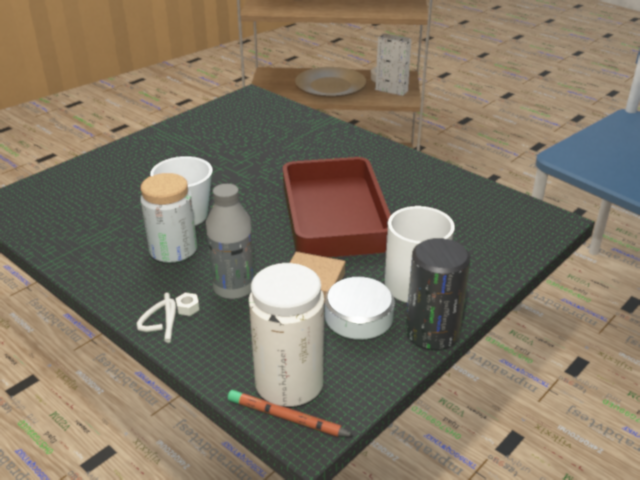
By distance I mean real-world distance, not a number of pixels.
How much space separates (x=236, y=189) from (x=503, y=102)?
2.372 m

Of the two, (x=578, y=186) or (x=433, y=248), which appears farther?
(x=578, y=186)

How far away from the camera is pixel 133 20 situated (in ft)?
10.566

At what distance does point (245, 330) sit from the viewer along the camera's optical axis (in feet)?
2.999

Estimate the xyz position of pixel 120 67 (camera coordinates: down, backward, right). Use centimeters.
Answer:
(-76.0, -327.8, -87.9)

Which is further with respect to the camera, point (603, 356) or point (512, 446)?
point (603, 356)

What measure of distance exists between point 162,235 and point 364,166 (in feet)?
1.186

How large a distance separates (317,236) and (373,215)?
135 millimetres

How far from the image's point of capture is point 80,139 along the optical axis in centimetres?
279.6

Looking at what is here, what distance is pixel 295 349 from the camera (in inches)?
29.91

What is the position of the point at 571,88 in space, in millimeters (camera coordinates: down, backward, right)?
(-645, -3170, 1071)

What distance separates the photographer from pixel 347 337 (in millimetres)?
898

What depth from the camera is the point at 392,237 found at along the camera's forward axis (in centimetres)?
92.3

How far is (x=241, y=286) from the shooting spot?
95.7 centimetres

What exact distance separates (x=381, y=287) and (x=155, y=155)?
0.538 meters

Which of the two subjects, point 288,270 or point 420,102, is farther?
point 420,102

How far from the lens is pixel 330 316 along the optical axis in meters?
0.901
